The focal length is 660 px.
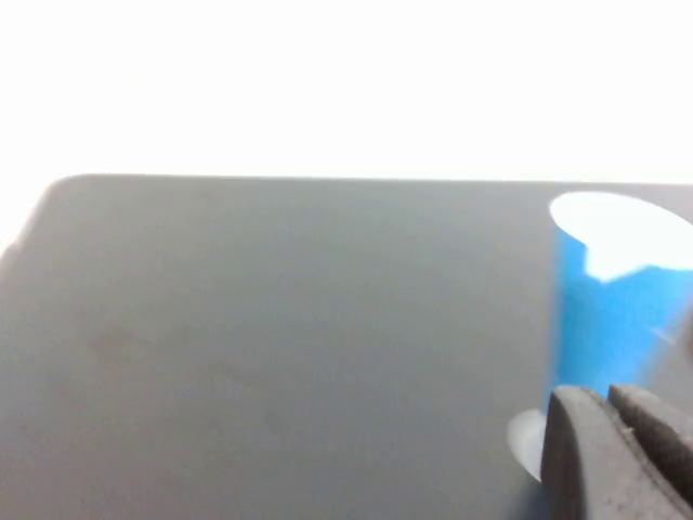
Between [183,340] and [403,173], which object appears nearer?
[183,340]

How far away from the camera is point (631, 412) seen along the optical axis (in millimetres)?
101

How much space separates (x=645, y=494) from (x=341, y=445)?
9.95 inches

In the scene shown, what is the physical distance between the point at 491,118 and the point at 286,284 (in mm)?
293

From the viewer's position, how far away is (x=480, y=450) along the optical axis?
0.326 m

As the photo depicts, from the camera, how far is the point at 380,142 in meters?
0.618

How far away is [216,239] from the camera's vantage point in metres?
0.478

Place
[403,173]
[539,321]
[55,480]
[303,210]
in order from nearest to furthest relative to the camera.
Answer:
[55,480], [539,321], [303,210], [403,173]

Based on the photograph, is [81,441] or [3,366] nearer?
[81,441]

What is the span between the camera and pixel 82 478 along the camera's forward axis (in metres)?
0.293

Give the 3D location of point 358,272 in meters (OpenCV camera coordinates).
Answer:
(0.007, 0.004, 0.457)

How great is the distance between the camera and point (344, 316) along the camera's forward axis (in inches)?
16.21

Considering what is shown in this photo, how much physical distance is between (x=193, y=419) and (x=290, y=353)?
0.232 feet

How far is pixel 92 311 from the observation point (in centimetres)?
39.5

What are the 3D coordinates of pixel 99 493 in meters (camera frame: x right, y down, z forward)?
(-0.108, 0.098, 0.287)

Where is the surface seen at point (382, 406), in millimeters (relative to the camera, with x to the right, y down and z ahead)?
(18, 74, 347)

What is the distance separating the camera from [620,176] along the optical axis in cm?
66.4

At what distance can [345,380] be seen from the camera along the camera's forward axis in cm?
36.1

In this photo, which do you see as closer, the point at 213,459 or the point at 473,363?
the point at 213,459

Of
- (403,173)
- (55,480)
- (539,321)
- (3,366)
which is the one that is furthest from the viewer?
(403,173)

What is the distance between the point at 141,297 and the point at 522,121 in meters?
0.393

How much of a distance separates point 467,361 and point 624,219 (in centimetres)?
13.5

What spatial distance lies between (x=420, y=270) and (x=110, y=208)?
0.239m
